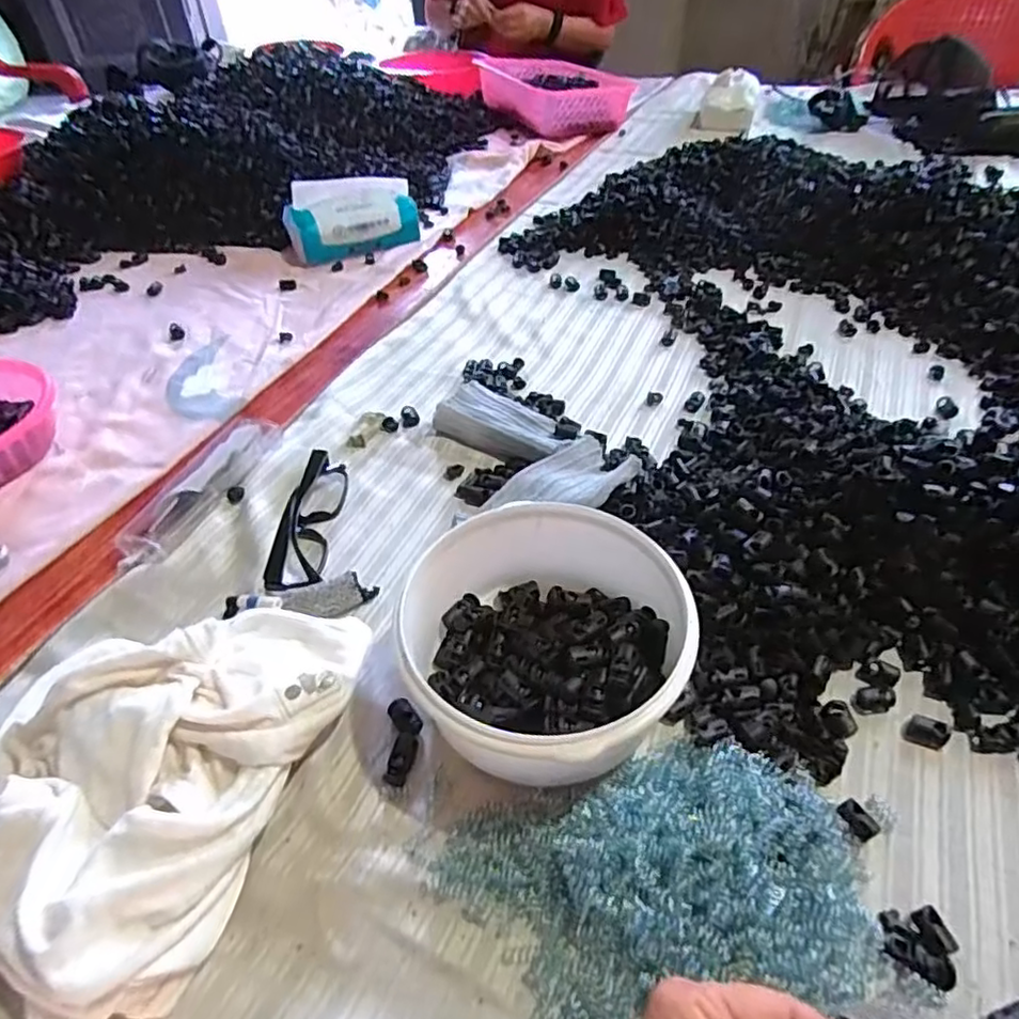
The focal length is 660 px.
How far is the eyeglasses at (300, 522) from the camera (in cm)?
50.9
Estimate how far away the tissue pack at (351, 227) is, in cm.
86.4
